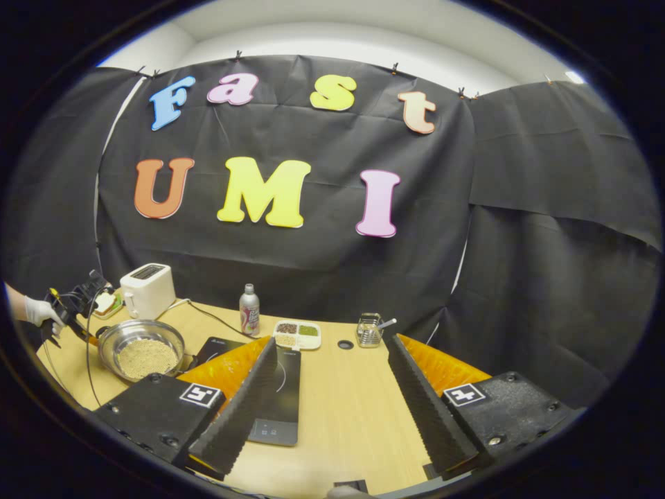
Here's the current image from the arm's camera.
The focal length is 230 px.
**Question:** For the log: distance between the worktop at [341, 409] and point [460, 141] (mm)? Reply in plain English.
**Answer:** In the real scene, the worktop at [341, 409] and point [460, 141] are separated by 1230 millimetres, point to point.

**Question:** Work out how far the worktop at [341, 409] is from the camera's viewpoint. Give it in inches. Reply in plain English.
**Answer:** In camera coordinates, the worktop at [341, 409] has a depth of 15.0 inches.

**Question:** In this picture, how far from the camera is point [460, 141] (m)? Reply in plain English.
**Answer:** Seen from the camera, point [460, 141] lies at a depth of 0.816 metres.

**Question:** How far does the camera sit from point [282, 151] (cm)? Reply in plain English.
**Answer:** Measured from the camera, point [282, 151] is 80.0 centimetres away.

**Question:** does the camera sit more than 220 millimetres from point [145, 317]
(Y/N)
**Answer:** Y.

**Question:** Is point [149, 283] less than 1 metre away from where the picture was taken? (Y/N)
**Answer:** Y.

